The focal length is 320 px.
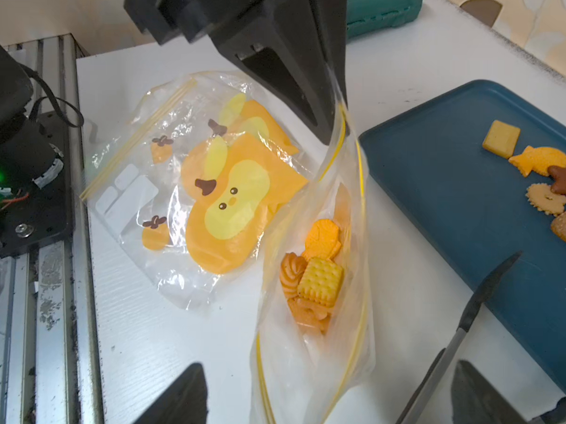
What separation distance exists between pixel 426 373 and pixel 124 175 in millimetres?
372

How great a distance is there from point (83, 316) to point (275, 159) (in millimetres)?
225

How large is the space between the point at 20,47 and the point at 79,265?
46.2 cm

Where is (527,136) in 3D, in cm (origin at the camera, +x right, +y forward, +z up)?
(33.0, 38.5, 9.4)

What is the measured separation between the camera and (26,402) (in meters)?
0.281

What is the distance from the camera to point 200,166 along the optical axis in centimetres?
36.8

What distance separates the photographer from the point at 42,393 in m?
0.282

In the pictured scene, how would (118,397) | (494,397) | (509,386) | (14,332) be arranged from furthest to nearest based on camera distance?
(14,332) > (118,397) > (509,386) > (494,397)

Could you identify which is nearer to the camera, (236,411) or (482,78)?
(236,411)

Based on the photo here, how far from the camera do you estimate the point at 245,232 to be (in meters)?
0.324

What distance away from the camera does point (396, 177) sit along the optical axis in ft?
1.197

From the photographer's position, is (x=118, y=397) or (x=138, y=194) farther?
(x=138, y=194)

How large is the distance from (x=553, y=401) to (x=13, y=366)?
0.441 meters

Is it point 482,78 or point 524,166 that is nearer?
point 524,166

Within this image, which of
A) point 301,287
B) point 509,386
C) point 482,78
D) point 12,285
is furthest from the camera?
point 482,78

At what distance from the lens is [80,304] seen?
0.321m

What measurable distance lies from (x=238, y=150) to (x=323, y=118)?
209 mm

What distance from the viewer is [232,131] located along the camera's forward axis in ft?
1.246

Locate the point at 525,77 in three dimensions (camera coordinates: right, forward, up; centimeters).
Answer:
(39.5, 46.4, 20.5)

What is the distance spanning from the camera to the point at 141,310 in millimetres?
313

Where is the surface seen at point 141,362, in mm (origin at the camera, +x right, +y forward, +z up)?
(-116, 288, -117)

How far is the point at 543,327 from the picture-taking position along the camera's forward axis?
0.848ft

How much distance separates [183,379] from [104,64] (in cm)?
59.4
